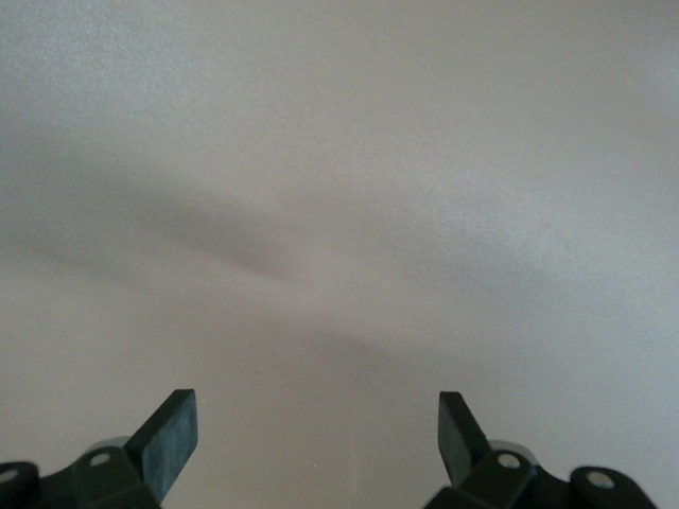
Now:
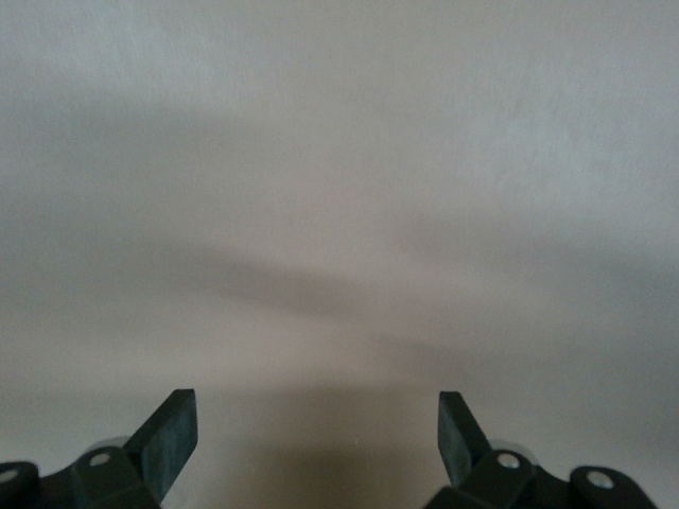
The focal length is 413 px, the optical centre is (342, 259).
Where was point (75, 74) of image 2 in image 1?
[218, 382]
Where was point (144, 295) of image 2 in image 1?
out of view
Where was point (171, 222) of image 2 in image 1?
[266, 488]
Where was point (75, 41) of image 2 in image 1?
[226, 360]
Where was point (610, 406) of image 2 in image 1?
out of view
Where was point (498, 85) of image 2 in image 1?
[532, 426]
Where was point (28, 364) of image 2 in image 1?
out of view
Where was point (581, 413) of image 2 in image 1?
out of view
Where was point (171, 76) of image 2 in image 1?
[298, 393]
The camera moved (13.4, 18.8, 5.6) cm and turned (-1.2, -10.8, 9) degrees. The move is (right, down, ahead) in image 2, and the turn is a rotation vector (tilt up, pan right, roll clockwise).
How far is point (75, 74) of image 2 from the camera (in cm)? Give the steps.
Match in image 1: (218, 382)
Lens distortion: small
Corrected for the turn = (218, 382) rotated by (1.2, 10.8, -9) degrees = (318, 380)
Parallax in y = 380 - 74 = 306 px
Pixels from centre = 380 - 259 = 121 px
Depth = (focal length · move down - pixels from centre · move ahead) / parallax = (413 · 18.8 - 121 · 5.6) / 306 = (7764.4 - 677.6) / 306 = 7086.8 / 306 = 23.2 cm
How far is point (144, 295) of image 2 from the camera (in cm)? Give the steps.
Match in image 1: out of view, so can't triangulate
Depth by eye ≈ 26.6 cm
